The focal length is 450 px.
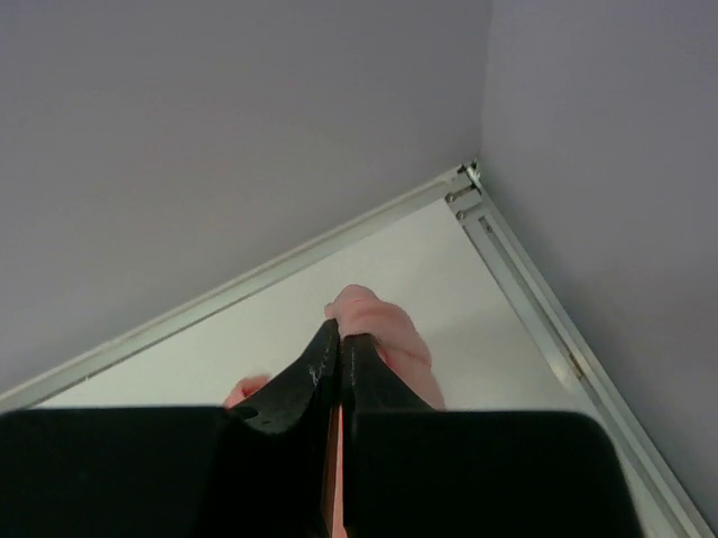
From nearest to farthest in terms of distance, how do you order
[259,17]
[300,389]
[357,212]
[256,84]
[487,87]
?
[300,389]
[259,17]
[256,84]
[487,87]
[357,212]

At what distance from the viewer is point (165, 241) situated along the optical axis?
44.8 cm

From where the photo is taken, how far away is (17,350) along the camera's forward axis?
1.648ft

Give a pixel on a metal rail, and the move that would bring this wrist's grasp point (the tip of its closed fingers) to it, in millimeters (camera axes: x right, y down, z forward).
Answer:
(527, 280), offset (209, -9, 392)

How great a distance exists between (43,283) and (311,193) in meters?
0.277

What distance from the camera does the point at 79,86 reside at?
0.925ft

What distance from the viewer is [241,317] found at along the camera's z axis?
585mm

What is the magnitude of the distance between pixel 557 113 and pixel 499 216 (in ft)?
0.783

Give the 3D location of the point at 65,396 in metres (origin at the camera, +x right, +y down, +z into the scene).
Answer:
(-0.398, 0.167, 0.591)

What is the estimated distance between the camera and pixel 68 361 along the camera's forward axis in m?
0.570

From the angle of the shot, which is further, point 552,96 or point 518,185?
point 518,185

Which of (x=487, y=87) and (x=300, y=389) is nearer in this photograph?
(x=300, y=389)

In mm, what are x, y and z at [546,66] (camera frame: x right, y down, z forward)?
(137, -152, 325)

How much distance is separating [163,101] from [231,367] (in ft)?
1.136

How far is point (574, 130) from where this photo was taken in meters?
0.329

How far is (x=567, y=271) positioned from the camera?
1.504ft

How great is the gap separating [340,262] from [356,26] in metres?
0.314

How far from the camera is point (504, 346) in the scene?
511mm
